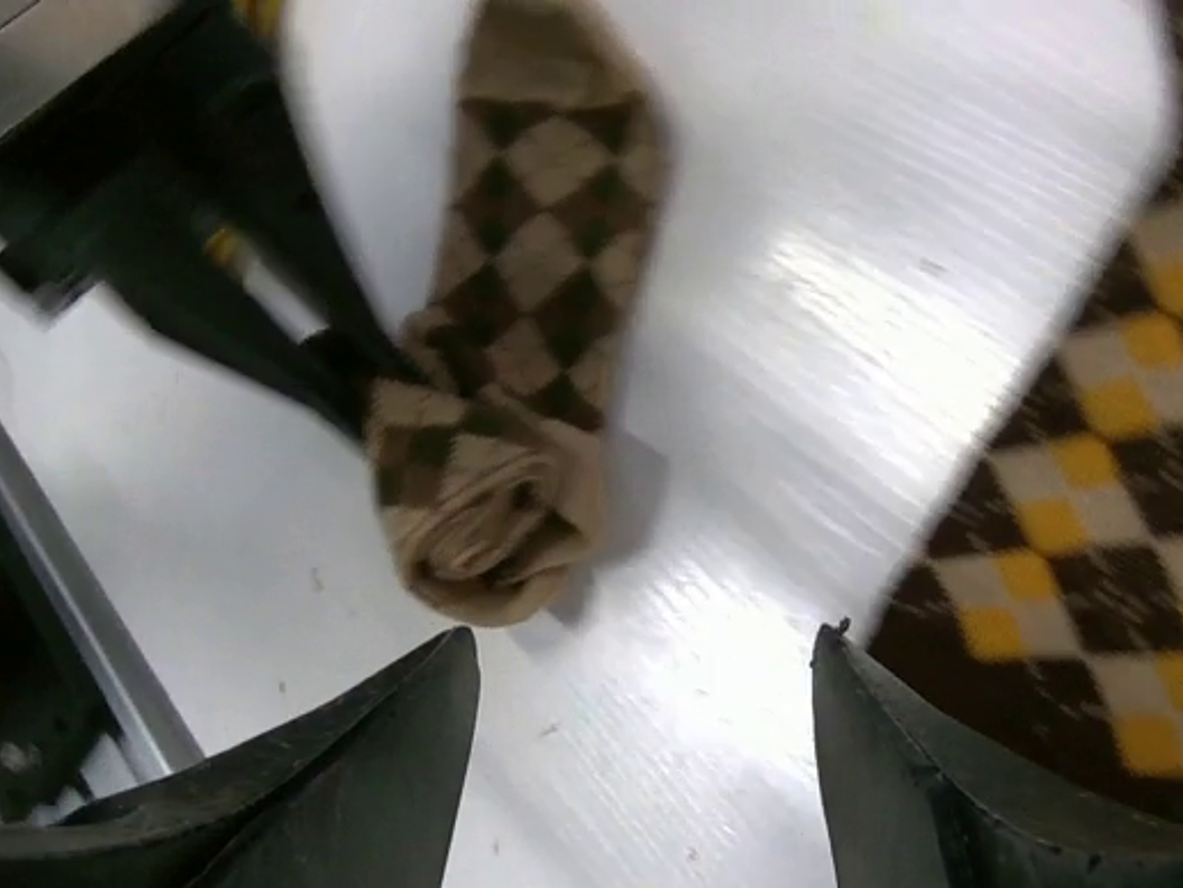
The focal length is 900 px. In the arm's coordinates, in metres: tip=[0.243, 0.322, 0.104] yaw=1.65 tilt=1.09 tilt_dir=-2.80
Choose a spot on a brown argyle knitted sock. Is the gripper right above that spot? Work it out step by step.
Brown argyle knitted sock: pixel (1154, 543)
Where the gripper would land: (816, 665)
Gap right in the picture ≈ 0.078 m
Gap up in the picture ≈ 0.025 m
Picture right, in the arm's axes = (cos(yaw), sin(yaw)) = (cos(1.65), sin(1.65)) = (-0.079, 0.997)
Picture up, in the arm's axes = (-sin(yaw), cos(yaw)) = (-0.997, -0.079)
Move = gap right × picture right + gap up × picture up = 0.078 × (-0.079, 0.997) + 0.025 × (-0.997, -0.079) = (-0.031, 0.076) m
Goal = tip + move = (0.243, 0.322) + (-0.031, 0.076) = (0.212, 0.398) m
Distance to move = √((-0.031)² + 0.076²) = 0.082 m
Lined up (within 0.02 m)? 0.082 ≥ 0.02, so no
